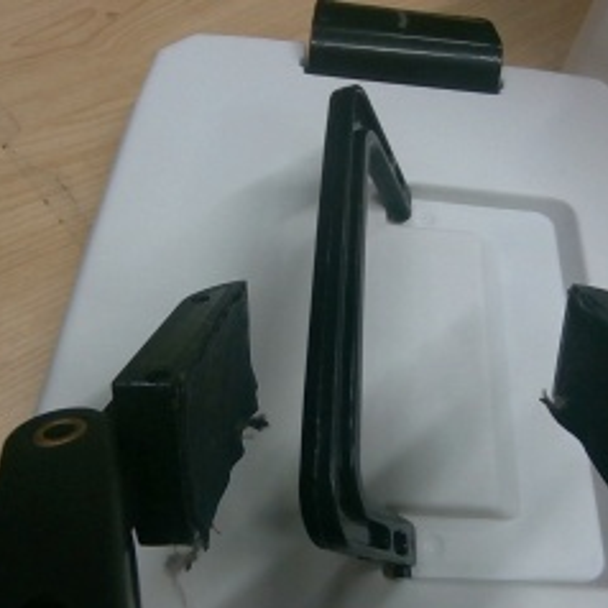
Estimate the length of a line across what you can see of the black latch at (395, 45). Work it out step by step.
Real size ~ 6.7 cm
Edges: (313, 36), (501, 57)
Apparent size = sqrt((501 - 313)**2 + (57 - 36)**2) = 189 px
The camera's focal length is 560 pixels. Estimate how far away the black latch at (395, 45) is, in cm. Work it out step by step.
Distance from the camera = focal length * real size / apparent size = 560 * 6.7 / 189 = 19.9 cm
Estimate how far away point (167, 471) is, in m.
0.073
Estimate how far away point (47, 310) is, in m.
0.170
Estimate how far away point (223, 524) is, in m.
0.124
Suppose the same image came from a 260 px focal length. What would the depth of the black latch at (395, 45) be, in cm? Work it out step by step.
Distance from the camera = focal length * real size / apparent size = 260 * 6.7 / 189 = 9.2 cm
